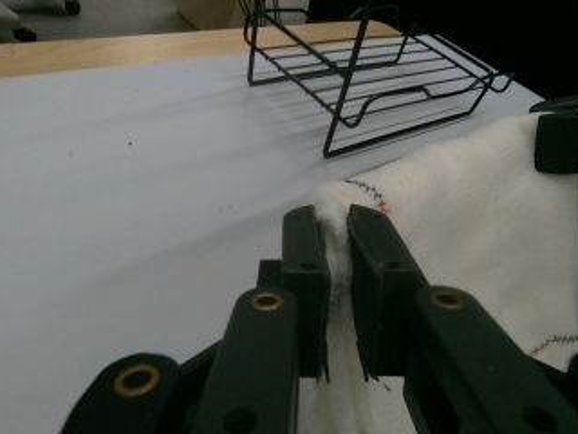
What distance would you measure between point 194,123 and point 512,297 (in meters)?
0.228

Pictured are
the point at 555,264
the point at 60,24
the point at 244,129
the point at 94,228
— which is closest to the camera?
the point at 555,264

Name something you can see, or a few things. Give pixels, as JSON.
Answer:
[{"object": "cloth", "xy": [466, 217]}, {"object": "wire rack", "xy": [378, 76]}]

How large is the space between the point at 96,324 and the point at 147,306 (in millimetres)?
22

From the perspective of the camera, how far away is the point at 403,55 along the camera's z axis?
465mm

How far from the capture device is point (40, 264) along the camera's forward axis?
185 millimetres

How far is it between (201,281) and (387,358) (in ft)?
0.449

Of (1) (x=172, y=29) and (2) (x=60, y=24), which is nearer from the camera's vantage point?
(2) (x=60, y=24)

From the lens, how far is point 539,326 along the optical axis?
0.176 m

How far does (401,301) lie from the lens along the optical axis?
0.233 feet

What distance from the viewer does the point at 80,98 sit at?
278 millimetres

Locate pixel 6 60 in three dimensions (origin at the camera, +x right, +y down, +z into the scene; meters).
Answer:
(-0.238, -0.131, 0.328)

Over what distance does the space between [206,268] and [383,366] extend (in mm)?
140

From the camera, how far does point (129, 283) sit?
187mm

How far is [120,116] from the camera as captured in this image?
27.4cm

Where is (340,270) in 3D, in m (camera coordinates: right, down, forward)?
(0.012, 0.012, 0.089)

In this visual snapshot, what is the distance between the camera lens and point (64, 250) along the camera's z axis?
19.2 cm

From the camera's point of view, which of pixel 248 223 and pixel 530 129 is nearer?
pixel 530 129
